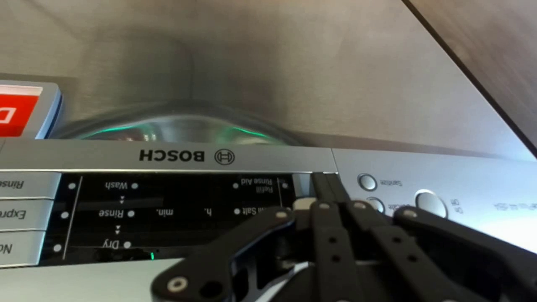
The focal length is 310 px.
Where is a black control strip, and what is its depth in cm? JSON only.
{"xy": [180, 199], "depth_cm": 16.0}
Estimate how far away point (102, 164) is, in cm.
16.1
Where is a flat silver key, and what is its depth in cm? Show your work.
Pixel: (31, 214)
Opposite edges: (26, 199), (27, 231)
Size in pixels = sqrt((27 - 26)**2 + (231 - 199)**2) = 32 px
Actual size ~ 1.5 cm
Distance = focal length * actual size / size in pixels = 310 * 1.5 / 32 = 14.5 cm
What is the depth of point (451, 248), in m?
0.11
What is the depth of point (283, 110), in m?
0.24
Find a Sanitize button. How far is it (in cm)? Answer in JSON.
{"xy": [367, 182], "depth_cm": 19.4}
